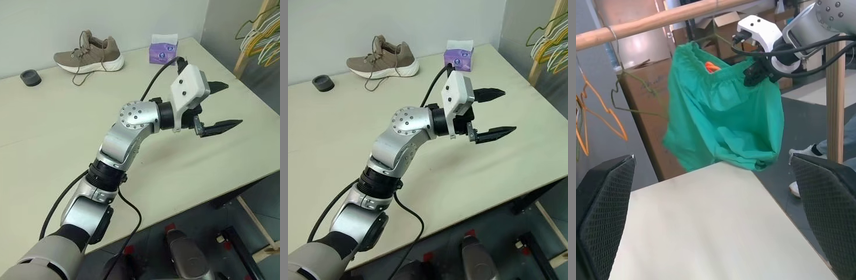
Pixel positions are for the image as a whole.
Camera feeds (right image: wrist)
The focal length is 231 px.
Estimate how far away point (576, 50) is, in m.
0.38
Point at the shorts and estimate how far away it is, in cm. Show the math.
Location: (727, 113)
Opposite edges: (669, 104), (784, 114)
Apparent size = √((784 - 669)² + (114 - 104)²) = 115 px
Physical size ≈ 27.7 cm
Distance from the camera = focal length × physical size / apparent size = 231 × 27.7 / 115 = 55.6 cm
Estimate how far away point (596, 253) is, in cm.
6.5
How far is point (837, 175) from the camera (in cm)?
7.3
